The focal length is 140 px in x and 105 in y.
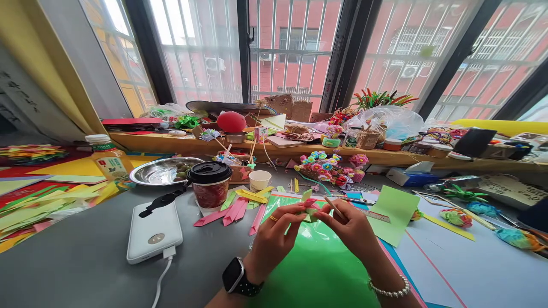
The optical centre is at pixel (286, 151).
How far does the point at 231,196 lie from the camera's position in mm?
382

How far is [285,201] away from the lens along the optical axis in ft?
1.260

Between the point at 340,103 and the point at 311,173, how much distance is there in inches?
33.07

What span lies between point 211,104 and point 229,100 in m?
0.320

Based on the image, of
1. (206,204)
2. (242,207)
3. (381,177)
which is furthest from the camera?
(381,177)

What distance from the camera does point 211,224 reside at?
0.304 metres

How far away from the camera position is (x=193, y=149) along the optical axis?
2.080 feet

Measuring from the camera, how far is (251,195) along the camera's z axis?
378mm

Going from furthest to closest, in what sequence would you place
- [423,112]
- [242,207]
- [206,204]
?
[423,112]
[242,207]
[206,204]

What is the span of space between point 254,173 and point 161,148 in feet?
1.929

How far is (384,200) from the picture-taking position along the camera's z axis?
391 mm

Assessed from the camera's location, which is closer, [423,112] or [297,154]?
[297,154]

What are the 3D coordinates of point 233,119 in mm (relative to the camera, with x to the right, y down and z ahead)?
(-214, -175, 552)

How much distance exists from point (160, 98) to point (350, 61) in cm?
146.7

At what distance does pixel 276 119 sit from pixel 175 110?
2.350ft

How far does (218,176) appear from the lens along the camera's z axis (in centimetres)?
28.5

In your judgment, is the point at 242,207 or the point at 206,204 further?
the point at 242,207

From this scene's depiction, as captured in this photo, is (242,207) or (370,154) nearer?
(242,207)

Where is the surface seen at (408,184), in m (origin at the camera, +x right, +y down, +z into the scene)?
(0.497, 0.177, 0.548)

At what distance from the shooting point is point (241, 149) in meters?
0.608

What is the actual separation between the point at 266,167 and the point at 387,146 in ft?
1.819

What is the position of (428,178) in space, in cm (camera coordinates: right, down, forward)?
(57.3, 14.0, 54.4)

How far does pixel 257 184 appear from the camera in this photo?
0.405 meters
